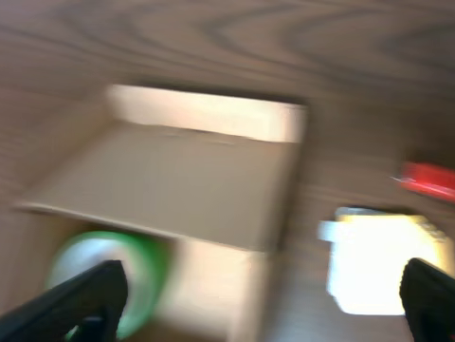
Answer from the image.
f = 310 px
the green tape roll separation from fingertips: 0.240 m
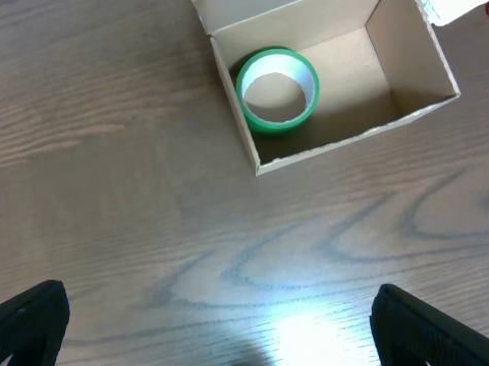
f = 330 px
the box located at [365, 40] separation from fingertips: 0.412 m
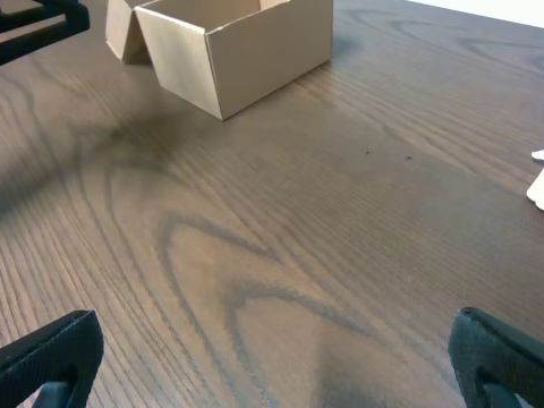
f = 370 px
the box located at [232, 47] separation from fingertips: 0.336 m
